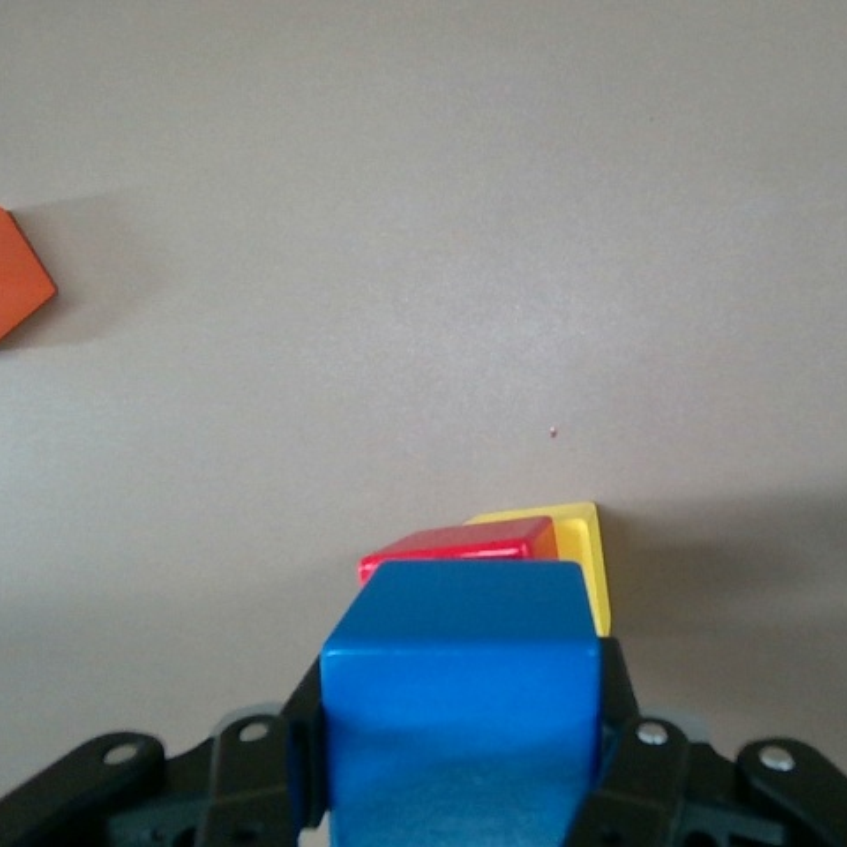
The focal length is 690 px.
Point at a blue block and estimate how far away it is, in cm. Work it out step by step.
Location: (461, 666)
Edge pixels: (323, 703), (599, 703)
Apparent size = 599 - 323 = 276 px
Actual size ~ 5.1 cm
Depth = focal length * actual size / apparent size = 690 * 5.1 / 276 = 12.7 cm
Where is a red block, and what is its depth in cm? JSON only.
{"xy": [528, 537], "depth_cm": 19.5}
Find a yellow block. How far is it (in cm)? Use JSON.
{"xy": [576, 519], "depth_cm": 23.2}
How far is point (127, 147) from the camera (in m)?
0.312
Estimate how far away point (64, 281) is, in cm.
32.0
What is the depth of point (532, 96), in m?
0.277
